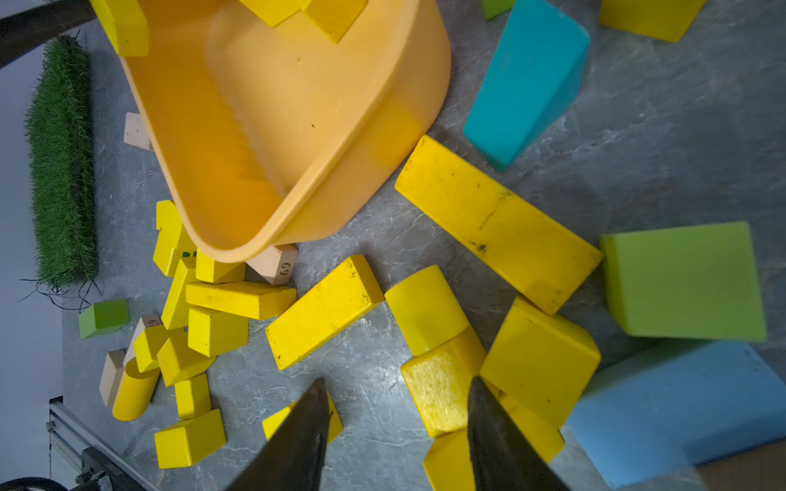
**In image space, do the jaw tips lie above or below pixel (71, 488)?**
above

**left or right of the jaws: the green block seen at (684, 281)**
right

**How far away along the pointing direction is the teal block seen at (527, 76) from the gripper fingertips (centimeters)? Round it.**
5 centimeters

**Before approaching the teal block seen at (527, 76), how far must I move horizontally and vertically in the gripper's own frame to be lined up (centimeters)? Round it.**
5 centimeters to the right and 9 centimeters up

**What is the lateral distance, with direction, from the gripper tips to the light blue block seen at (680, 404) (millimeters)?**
94 millimeters to the right

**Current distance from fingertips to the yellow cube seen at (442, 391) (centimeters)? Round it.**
3 centimeters

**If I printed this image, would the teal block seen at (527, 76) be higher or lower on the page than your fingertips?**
higher

